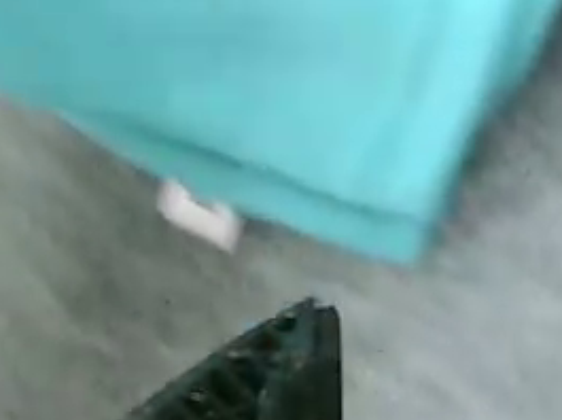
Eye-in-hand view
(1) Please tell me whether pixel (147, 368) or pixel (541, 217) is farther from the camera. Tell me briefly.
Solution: Looking at pixel (147, 368) and pixel (541, 217), the one further back is pixel (147, 368).
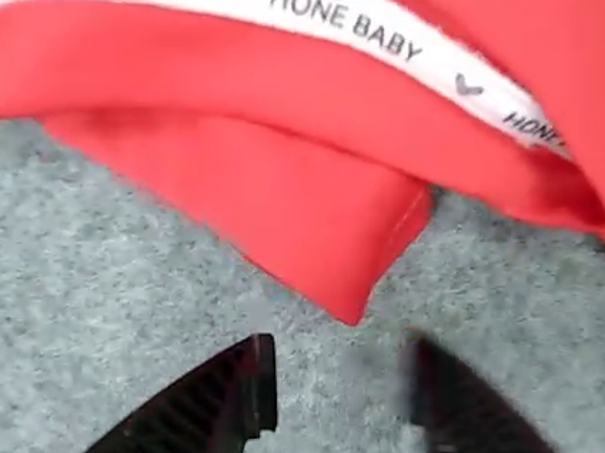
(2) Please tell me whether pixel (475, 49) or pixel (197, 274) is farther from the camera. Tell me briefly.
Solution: Looking at pixel (475, 49) and pixel (197, 274), the one further back is pixel (197, 274).
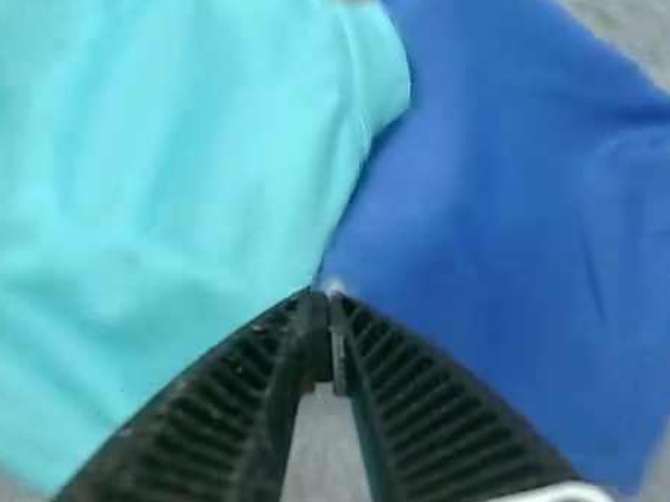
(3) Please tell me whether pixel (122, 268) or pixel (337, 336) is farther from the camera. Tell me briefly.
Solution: Looking at pixel (122, 268) and pixel (337, 336), the one further back is pixel (122, 268).
